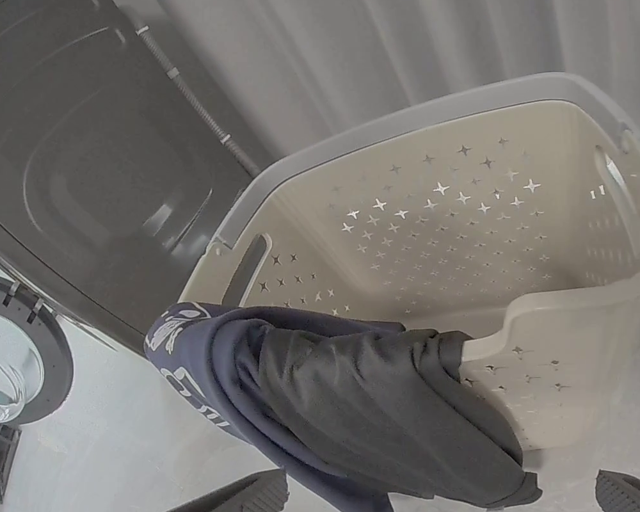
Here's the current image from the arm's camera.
Of the spot at (x=416, y=48) and the spot at (x=540, y=203), the camera is closer to the spot at (x=540, y=203).
The image puts the spot at (x=550, y=82) at a depth of 9.0 inches.
Of the spot at (x=324, y=46) and the spot at (x=333, y=118), the shallower in depth is the spot at (x=324, y=46).
Subtracting the depth of the spot at (x=502, y=381) from that of the spot at (x=256, y=288) gives 8.9 inches.
The spot at (x=256, y=288) and the spot at (x=540, y=203) sit about 13.3 inches from each other.
